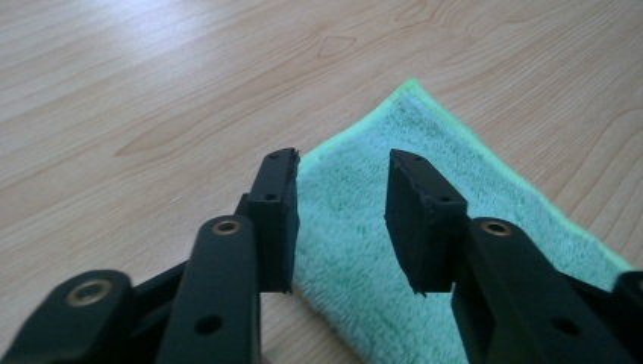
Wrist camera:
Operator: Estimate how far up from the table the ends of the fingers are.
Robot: 5 cm
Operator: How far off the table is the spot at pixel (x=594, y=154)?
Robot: 0 cm
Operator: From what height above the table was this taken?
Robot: 15 cm
